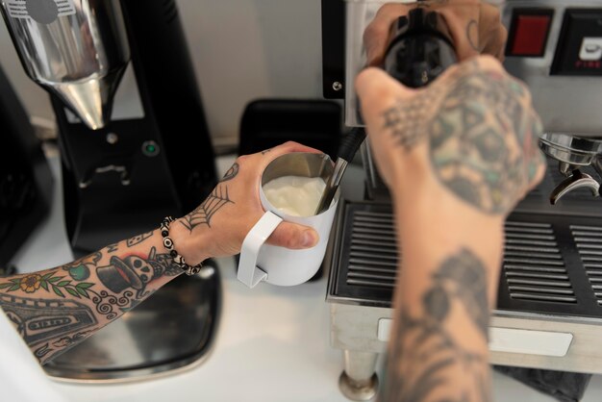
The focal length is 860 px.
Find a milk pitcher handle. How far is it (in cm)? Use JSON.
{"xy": [253, 249], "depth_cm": 78.9}
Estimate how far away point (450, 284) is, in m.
0.63
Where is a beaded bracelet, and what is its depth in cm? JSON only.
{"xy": [173, 251], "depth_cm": 93.7}
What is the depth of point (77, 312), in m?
0.96
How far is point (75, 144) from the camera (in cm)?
108.5
